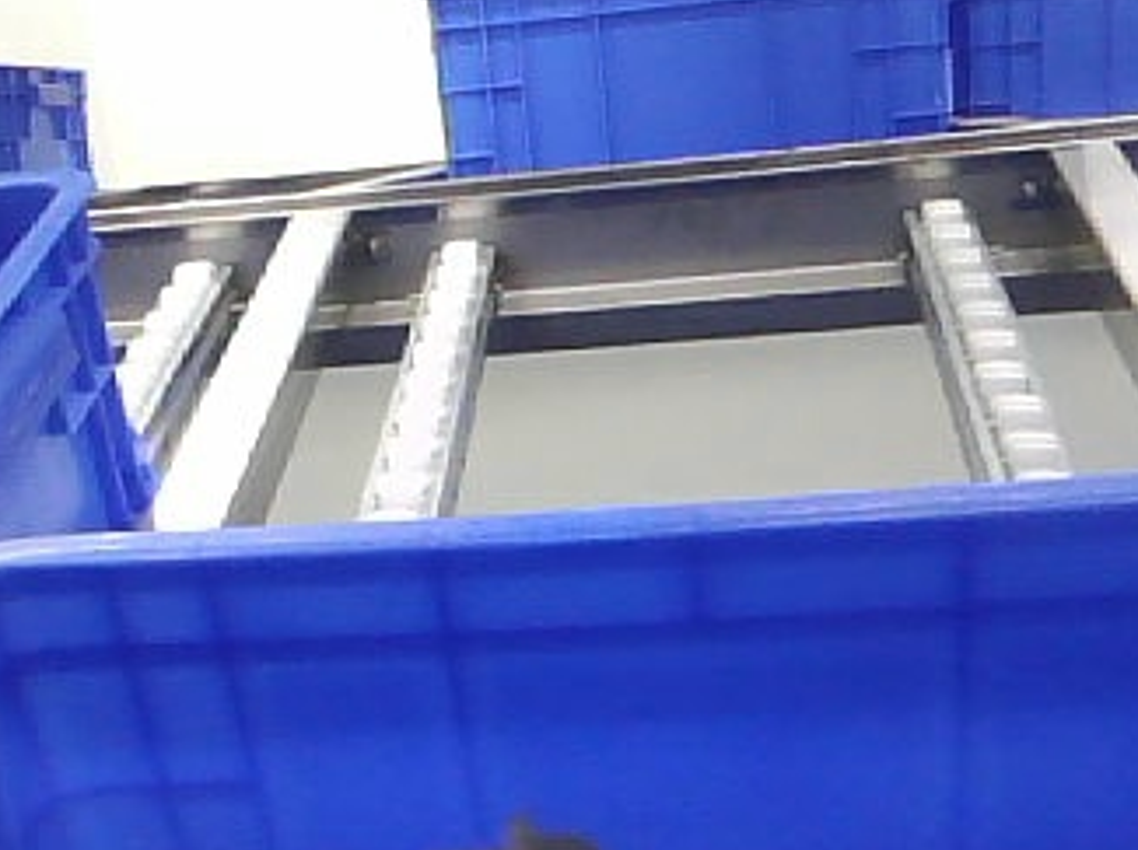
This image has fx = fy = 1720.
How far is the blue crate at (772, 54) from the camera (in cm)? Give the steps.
Actual span ≈ 42.1 cm
Opposite edges: (443, 88), (944, 34)
Apparent span = √((944 − 443)² + (88 − 34)²) = 504 px
Depth = focal length × actual span / apparent span = 1720 × 42.1 / 504 = 143.7 cm
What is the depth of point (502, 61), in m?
1.475
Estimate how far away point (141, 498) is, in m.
0.803
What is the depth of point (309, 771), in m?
0.508
